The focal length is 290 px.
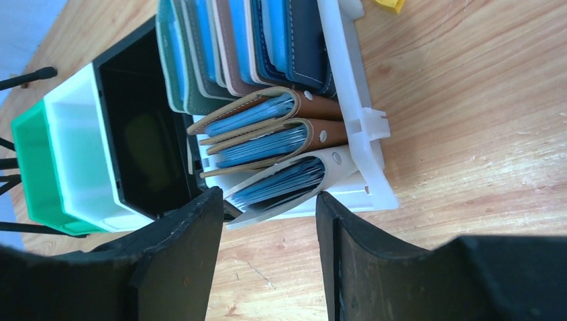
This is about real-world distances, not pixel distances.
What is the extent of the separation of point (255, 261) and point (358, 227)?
0.749ft

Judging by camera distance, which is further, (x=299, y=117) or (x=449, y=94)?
(x=449, y=94)

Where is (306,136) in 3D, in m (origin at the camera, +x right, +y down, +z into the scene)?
(0.012, -0.012, 0.142)

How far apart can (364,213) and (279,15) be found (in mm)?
162

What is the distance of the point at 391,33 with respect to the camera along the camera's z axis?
0.210 metres

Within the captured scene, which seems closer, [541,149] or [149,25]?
[541,149]

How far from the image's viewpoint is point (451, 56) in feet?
0.632

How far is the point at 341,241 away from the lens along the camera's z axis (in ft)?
0.270

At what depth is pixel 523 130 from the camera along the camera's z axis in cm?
17.8

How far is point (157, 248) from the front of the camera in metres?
0.072

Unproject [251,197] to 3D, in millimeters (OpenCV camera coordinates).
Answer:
(-18, 21, 162)

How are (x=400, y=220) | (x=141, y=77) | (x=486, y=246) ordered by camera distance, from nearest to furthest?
(x=486, y=246) < (x=400, y=220) < (x=141, y=77)

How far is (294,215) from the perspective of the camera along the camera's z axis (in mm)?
228

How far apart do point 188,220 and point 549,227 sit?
0.211 meters

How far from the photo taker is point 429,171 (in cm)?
20.7

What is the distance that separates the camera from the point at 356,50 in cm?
20.2

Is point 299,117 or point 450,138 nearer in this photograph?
point 299,117

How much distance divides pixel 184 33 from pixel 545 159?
0.754 ft

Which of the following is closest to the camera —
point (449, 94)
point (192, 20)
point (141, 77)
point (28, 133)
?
point (192, 20)

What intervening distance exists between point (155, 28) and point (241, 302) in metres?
0.279

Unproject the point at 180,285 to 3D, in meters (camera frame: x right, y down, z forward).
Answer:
(-0.030, 0.036, 0.082)

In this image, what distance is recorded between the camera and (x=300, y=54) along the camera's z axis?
0.144m
